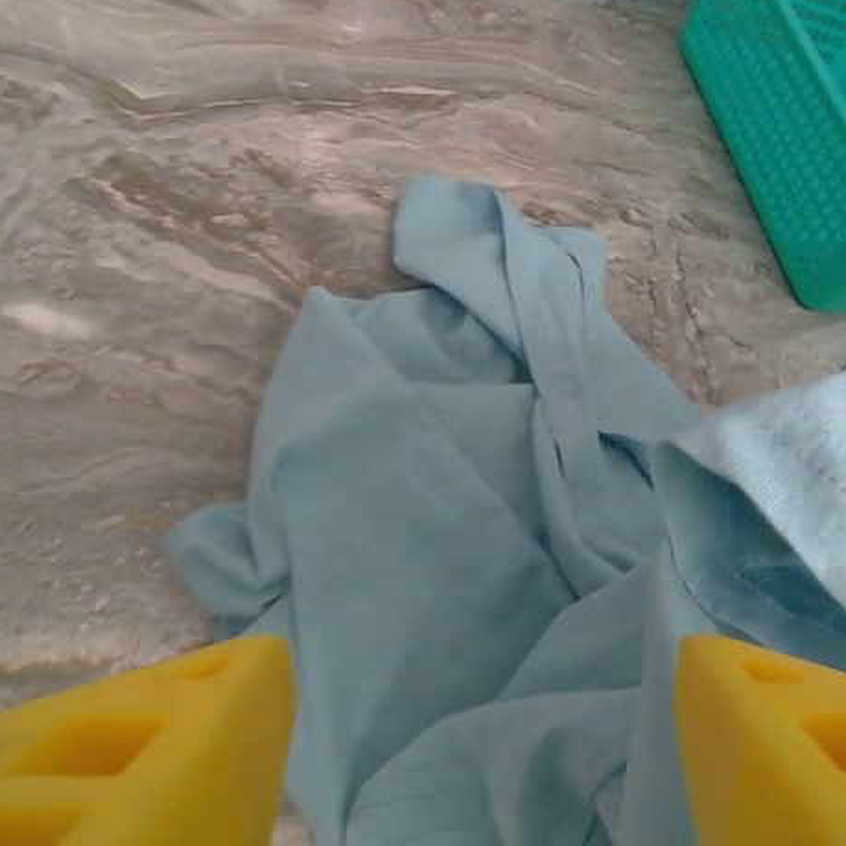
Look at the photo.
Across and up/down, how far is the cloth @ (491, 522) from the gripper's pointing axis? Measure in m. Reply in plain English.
Go 0.004m to the right and 0.096m down.
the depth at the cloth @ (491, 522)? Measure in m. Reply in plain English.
0.290m from the camera.
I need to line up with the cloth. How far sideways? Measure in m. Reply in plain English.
Close to 0.004m to the right.
